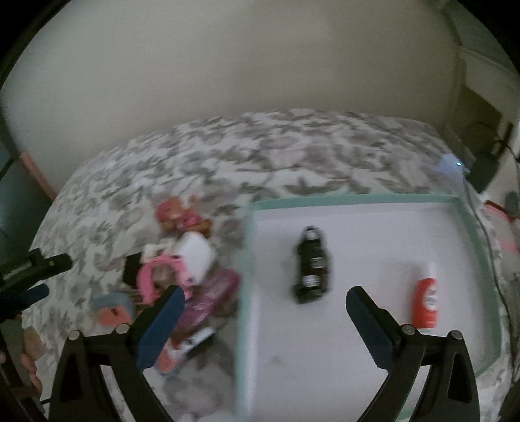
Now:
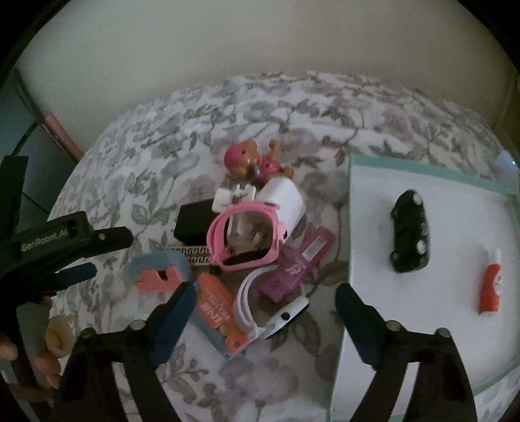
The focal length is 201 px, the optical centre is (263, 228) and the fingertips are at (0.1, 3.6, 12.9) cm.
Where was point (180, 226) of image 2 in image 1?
[127, 272]
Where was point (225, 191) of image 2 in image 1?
[151, 245]
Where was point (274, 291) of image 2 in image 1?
[185, 323]
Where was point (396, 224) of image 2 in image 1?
[297, 259]
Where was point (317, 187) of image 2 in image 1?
[230, 233]
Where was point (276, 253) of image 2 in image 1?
[185, 294]
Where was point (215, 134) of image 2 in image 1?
[155, 189]
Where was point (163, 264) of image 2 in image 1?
[114, 303]
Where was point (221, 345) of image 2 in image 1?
[157, 365]
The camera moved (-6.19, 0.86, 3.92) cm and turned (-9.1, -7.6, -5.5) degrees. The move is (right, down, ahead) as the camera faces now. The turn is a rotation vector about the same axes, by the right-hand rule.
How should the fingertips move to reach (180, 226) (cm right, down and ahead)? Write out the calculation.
Same point in image 1: (127, 272)
Lens distortion: too large to triangulate
Depth by eye ≈ 18.4 cm
Right of the camera ≈ -8.1 cm
Down from the camera ≈ -0.2 cm
Offset = (right, down, depth) - fingertips = (-8.1, -0.2, 18.4) - (0.1, 3.6, 12.9) = (-8.2, -3.8, 5.5) cm
Between the fingers? no
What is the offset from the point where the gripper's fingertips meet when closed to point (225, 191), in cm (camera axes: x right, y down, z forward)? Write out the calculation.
Same point in image 1: (151, 245)
Lens distortion: too large to triangulate
Depth by eye ≈ 16.6 cm
Right of the camera ≈ -3.2 cm
Down from the camera ≈ -3.2 cm
Offset = (right, down, depth) - fingertips = (-3.2, -3.2, 16.6) - (0.1, 3.6, 12.9) = (-3.3, -6.8, 3.7) cm
Between the fingers? no
